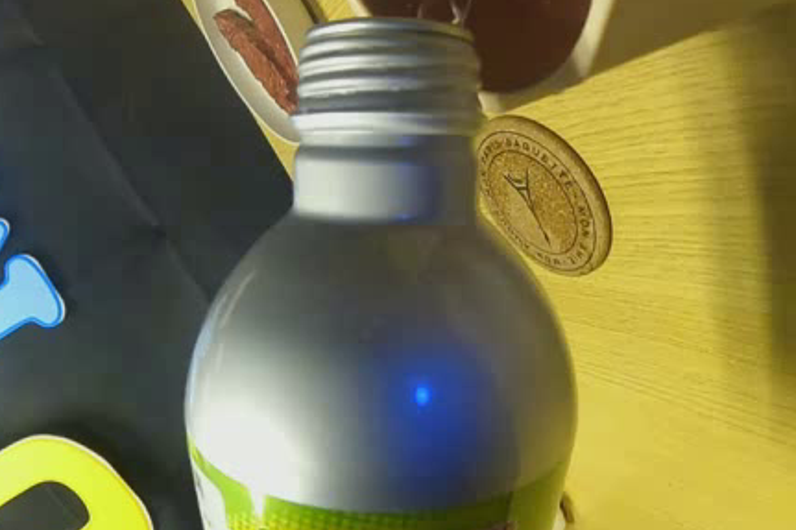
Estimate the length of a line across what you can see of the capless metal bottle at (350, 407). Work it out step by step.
Actual size ≈ 5.9 cm
Opposite edges: (190, 430), (572, 376)
Apparent size = √((572 − 190)² + (430 − 376)²) = 386 px
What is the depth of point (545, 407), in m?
0.09
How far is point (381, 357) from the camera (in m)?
0.08
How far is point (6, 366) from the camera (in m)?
0.70
